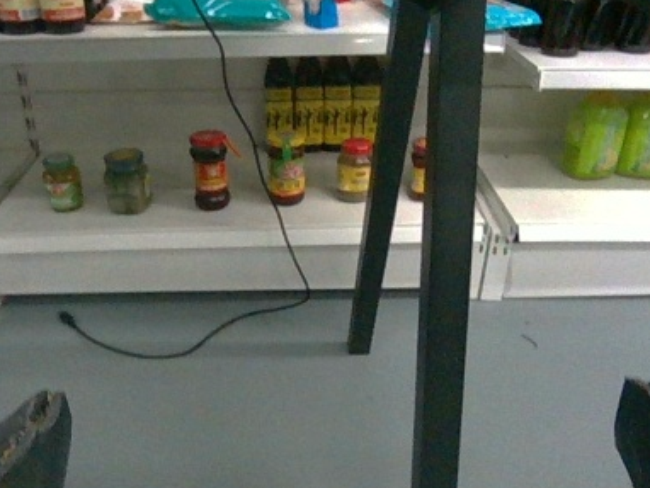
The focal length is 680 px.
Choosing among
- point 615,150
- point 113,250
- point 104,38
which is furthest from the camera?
point 615,150

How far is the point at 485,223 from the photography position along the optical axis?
4.004 feet

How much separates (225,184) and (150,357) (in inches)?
13.23

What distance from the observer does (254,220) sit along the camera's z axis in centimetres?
121.2

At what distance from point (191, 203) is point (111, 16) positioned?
35.4 cm

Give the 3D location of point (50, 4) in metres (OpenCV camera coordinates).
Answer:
(-0.429, -0.375, 1.043)

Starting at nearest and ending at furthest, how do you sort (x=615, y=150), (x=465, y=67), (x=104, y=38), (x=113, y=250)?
(x=465, y=67) < (x=104, y=38) < (x=113, y=250) < (x=615, y=150)

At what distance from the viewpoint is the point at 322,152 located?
4.917 feet

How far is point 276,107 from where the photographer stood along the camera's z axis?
1424 mm

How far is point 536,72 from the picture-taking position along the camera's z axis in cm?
114.9

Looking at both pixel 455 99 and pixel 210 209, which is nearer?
pixel 455 99

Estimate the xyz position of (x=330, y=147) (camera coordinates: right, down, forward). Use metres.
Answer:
(0.012, -0.211, 1.492)

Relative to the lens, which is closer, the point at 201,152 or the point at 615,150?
the point at 201,152

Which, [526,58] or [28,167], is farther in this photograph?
[28,167]

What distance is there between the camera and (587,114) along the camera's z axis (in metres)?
1.34

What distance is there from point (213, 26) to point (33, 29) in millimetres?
291

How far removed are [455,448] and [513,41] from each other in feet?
3.02

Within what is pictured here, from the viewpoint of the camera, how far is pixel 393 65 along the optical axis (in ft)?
2.60

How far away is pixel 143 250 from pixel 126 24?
0.38 m

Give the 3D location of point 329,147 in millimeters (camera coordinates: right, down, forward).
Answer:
(8, -211, 1492)

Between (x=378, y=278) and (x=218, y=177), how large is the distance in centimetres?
37.0

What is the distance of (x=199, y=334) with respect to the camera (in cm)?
119.0

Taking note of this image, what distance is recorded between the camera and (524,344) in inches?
47.14
